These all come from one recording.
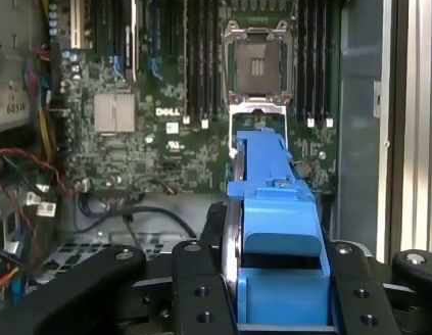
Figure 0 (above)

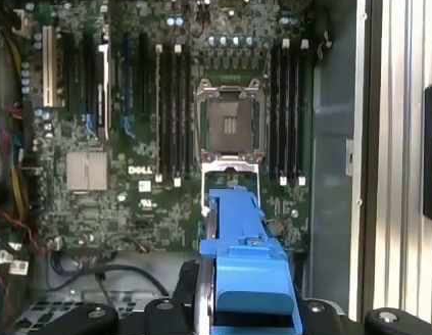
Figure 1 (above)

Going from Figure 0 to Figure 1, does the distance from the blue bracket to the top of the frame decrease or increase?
increase

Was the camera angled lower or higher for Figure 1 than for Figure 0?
higher

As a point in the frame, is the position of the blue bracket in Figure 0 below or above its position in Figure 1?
above

